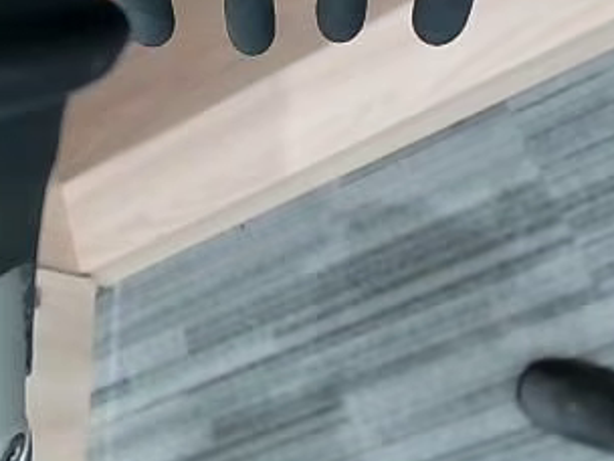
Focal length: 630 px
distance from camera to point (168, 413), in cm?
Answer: Estimated at 67cm.
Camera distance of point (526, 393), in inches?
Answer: Somewhere near 23in.
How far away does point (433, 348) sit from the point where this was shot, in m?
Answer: Estimated at 0.62m.
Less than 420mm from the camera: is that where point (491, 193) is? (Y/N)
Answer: N
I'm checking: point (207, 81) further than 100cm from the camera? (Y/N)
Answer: N
